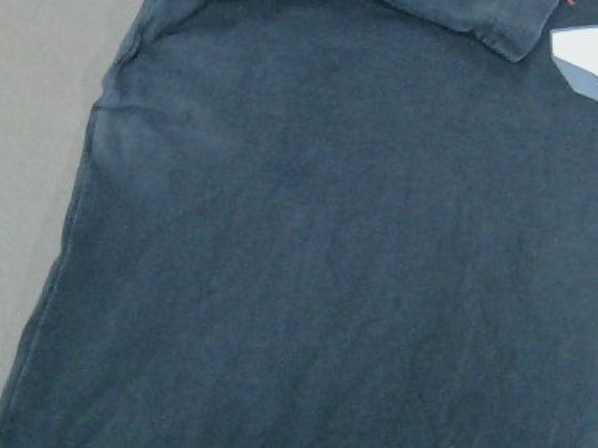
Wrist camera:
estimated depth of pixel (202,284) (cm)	29.4
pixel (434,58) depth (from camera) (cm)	33.6
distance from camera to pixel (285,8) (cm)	33.0
